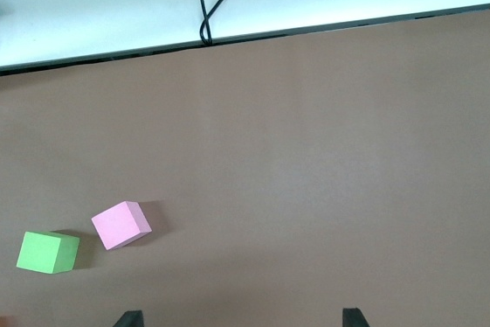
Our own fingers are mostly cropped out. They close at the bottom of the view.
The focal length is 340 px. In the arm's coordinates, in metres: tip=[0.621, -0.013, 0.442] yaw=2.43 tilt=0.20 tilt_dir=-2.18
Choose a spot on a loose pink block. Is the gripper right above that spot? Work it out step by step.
Loose pink block: pixel (120, 226)
Where the gripper would land: (263, 245)
Gap right in the image: about -0.232 m
Gap up in the image: about 0.039 m
Image right, in the arm's axes = (cos(yaw), sin(yaw)) = (cos(2.43), sin(2.43)) = (-0.757, 0.653)
Image up, in the arm's axes = (-sin(yaw), cos(yaw)) = (-0.653, -0.757)
Move = gap right * image right + gap up * image up = -0.232 * (-0.757, 0.653) + 0.039 * (-0.653, -0.757) = (0.150, -0.181) m
New position = tip + move = (0.621, -0.013) + (0.150, -0.181) = (0.771, -0.194) m
Distance to move = sqrt(0.150^2 + (-0.181)^2) = 0.235 m
Lined up (within 0.02 m)? 0.235 >= 0.02, so no
